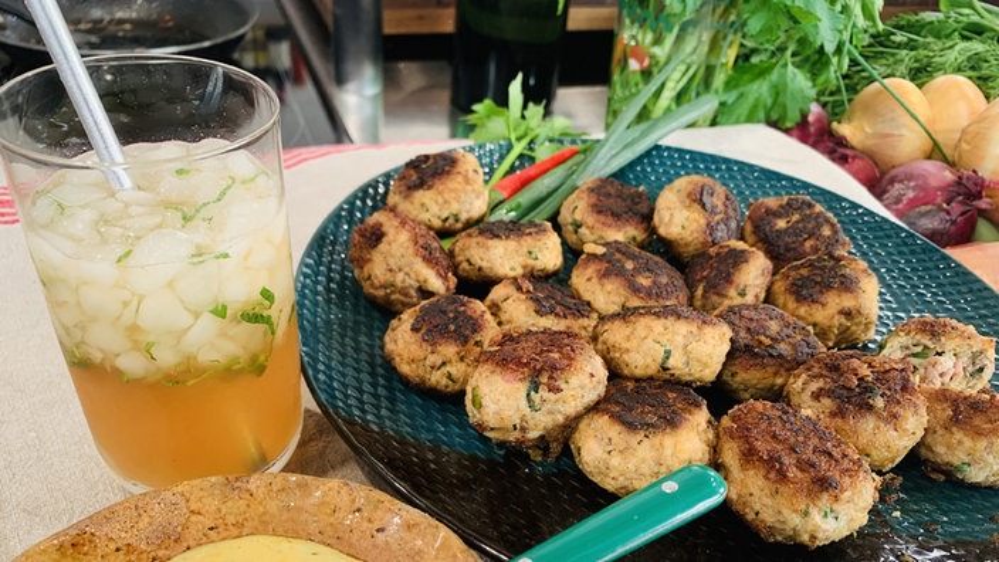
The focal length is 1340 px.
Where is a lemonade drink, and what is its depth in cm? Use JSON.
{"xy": [175, 310], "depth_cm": 43.7}
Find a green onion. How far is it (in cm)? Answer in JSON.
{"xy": [625, 151], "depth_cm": 63.3}
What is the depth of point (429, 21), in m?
0.919
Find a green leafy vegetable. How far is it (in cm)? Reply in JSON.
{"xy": [518, 128], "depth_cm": 66.4}
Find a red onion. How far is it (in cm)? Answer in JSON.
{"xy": [934, 199], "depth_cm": 70.9}
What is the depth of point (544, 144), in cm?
65.3
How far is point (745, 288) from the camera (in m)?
0.541
